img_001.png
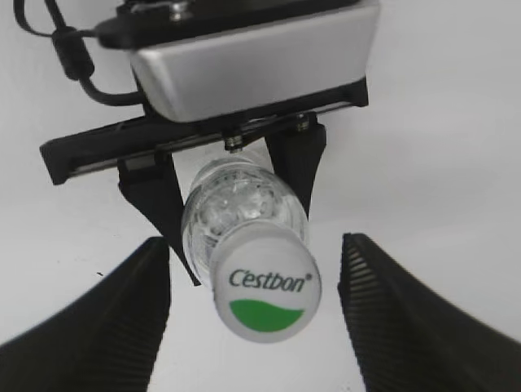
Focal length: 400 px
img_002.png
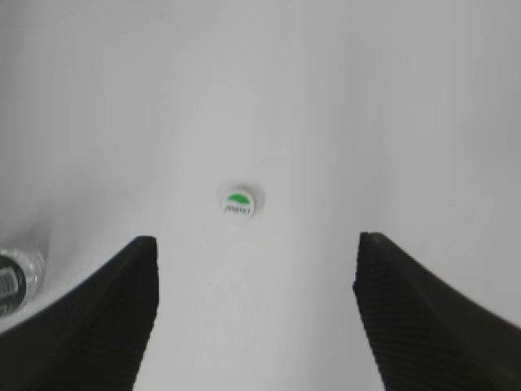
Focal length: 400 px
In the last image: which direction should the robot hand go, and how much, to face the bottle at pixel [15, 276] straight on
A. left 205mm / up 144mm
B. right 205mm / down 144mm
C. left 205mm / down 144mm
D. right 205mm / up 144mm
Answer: C. left 205mm / down 144mm
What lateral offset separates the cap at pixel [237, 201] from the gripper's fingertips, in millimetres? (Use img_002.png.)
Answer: Left 15mm.
